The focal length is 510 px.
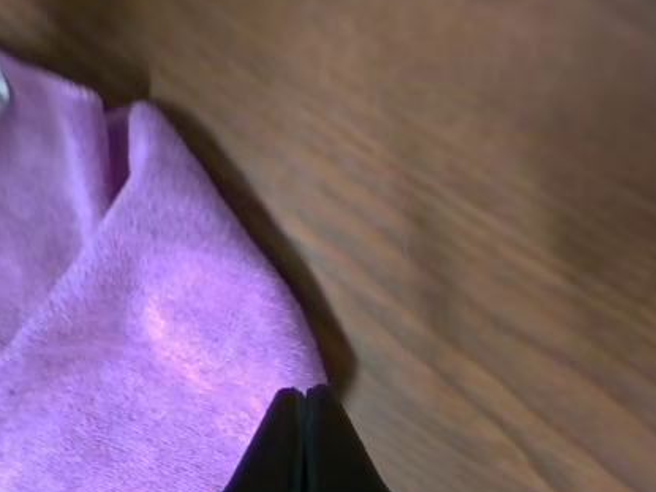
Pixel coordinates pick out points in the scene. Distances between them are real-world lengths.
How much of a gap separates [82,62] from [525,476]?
0.925 feet

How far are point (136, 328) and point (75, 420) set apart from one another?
0.059m

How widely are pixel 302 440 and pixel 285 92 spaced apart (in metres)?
0.191

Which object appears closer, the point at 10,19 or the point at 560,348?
the point at 560,348

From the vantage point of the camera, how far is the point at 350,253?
23.3cm

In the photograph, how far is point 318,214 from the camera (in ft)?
0.769

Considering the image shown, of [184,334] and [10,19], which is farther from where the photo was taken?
[10,19]

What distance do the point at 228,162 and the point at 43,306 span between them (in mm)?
111

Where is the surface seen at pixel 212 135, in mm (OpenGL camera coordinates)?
(-55, 53, -240)

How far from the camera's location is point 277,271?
0.236 m

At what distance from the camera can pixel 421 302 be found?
0.229 m

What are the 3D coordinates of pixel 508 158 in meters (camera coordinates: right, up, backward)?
(0.077, 0.038, -0.225)

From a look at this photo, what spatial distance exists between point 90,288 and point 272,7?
15.5 cm

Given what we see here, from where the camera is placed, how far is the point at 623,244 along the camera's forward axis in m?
0.221

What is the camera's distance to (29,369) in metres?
0.244

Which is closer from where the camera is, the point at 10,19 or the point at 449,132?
the point at 449,132

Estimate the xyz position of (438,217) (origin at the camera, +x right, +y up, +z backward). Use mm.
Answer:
(48, 13, -228)

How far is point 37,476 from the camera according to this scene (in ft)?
0.806

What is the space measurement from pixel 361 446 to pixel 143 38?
23.5 centimetres

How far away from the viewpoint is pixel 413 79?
0.230 m

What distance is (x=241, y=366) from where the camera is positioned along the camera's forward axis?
8.91 inches
